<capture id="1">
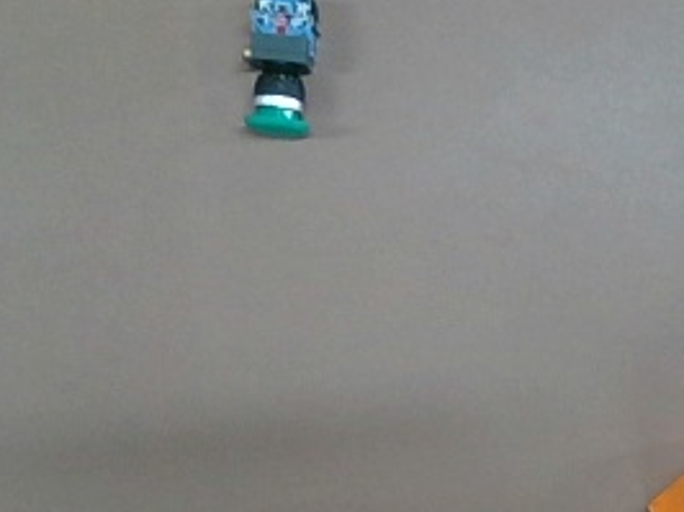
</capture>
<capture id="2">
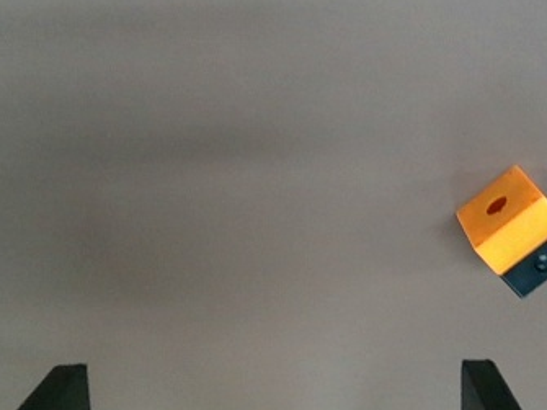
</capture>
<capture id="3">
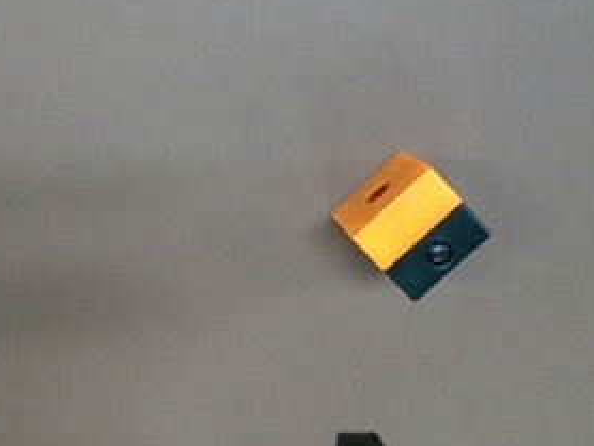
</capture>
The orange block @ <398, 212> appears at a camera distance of 58.3 cm.
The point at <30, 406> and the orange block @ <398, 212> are 32.9 cm apart.
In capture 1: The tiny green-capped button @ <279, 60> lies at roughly 59.9 cm from the camera.
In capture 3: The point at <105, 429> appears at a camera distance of 66.9 cm.
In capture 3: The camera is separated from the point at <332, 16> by 61.4 cm.
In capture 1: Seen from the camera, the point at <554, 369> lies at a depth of 60.7 cm.
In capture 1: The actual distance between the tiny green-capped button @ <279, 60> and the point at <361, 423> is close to 22.1 cm.
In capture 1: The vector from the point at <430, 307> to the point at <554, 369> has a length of 8.6 cm.
